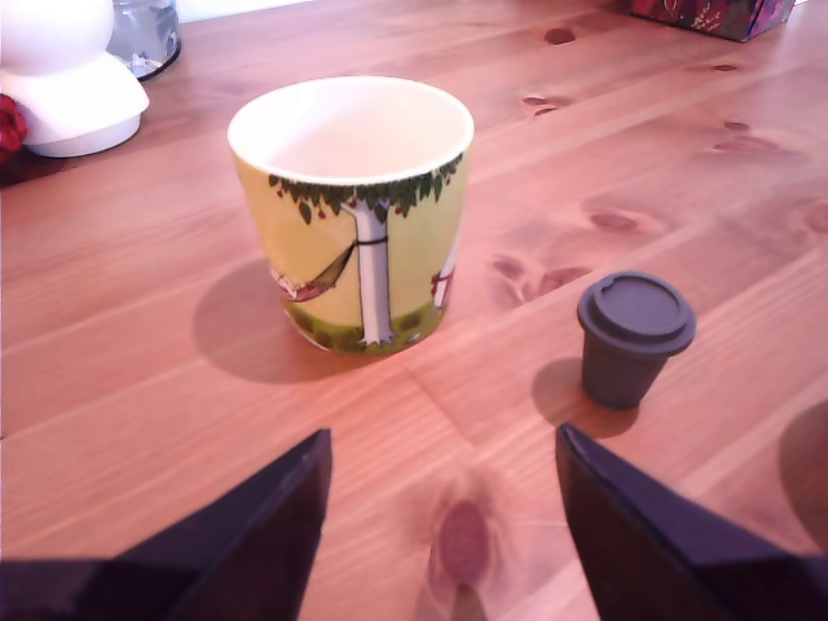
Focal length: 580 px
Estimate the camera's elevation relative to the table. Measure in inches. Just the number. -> 7
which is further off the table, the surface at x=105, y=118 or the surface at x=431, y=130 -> surface at x=431, y=130
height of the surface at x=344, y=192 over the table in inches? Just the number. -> 3
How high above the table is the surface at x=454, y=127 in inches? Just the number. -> 3
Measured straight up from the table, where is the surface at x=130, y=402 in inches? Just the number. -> 0
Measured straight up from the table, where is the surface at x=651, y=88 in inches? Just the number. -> 0
